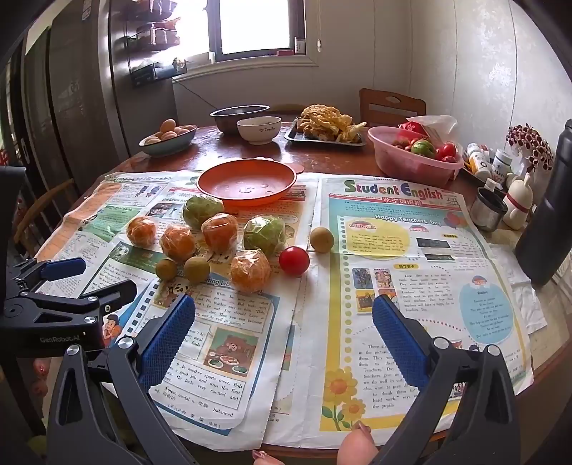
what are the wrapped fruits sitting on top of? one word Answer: newspaper
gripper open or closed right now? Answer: open, jaws apart
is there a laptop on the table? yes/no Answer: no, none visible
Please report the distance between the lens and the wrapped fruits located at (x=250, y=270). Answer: approx. 183 mm
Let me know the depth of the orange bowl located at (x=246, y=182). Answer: approx. 356 mm
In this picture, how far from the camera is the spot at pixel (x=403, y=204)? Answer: approx. 302 mm
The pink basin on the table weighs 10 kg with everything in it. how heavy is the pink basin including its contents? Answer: The pink basin weighs 10 kg with its contents.
